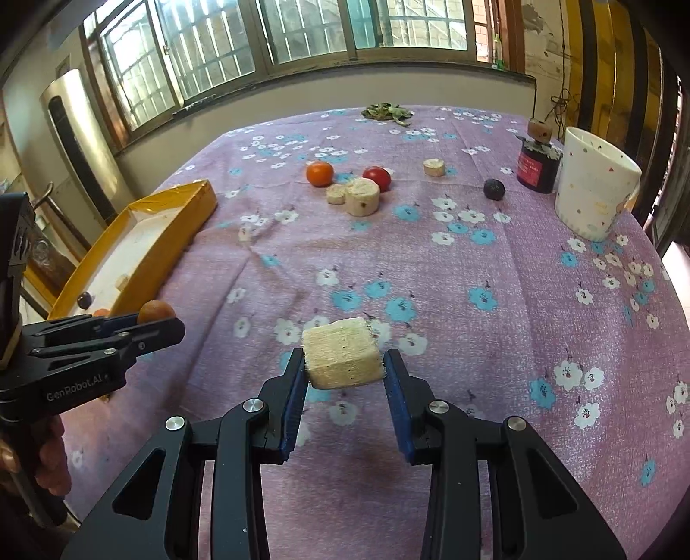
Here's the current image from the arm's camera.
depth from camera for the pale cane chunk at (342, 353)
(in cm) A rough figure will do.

11 cm

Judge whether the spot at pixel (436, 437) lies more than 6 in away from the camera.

no

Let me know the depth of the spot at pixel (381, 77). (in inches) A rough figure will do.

37 in

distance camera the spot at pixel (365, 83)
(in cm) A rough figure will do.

98 cm

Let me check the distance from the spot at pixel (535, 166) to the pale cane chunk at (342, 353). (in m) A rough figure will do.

0.32 m

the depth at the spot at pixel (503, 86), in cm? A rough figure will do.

82 cm

